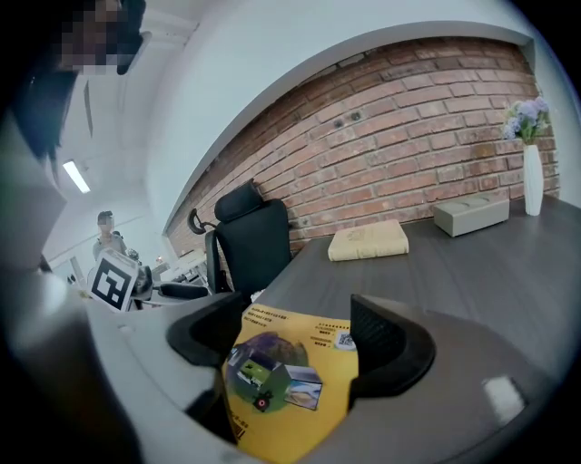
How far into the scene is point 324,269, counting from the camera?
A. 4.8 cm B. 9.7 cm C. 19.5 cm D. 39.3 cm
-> D. 39.3 cm
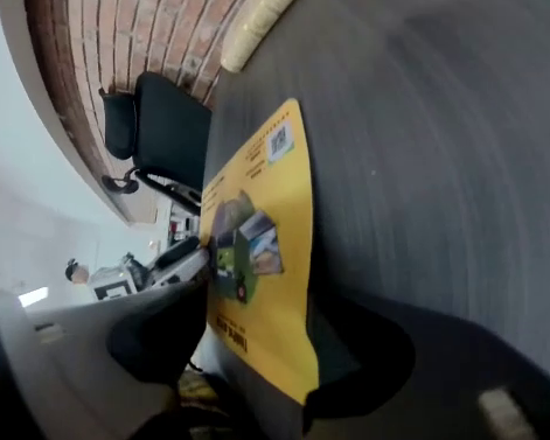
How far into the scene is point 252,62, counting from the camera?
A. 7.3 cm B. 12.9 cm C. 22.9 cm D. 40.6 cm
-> C. 22.9 cm
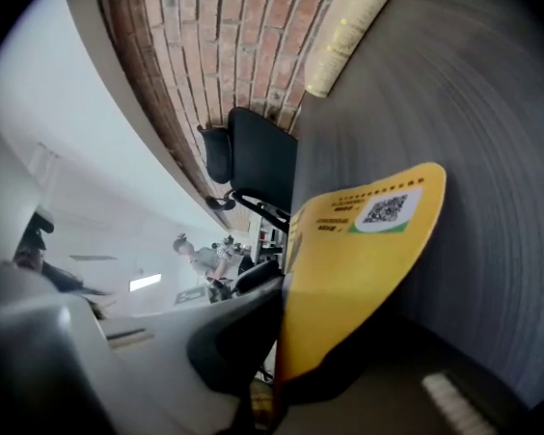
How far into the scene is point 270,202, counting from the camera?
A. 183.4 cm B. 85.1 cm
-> B. 85.1 cm
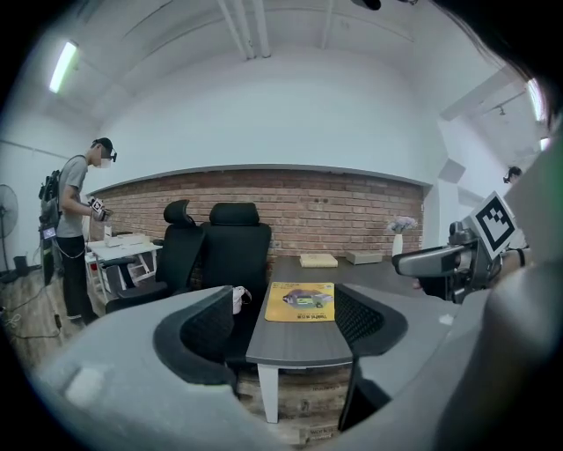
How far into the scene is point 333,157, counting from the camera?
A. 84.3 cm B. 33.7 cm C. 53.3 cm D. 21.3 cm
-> A. 84.3 cm
